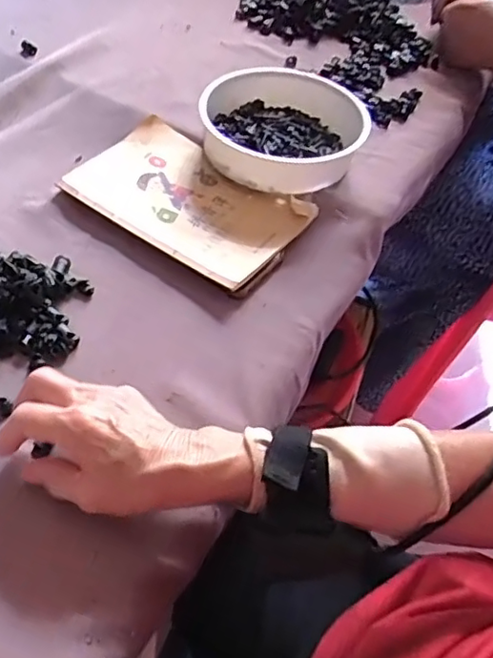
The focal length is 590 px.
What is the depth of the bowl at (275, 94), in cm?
60.8
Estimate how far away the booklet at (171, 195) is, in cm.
56.5
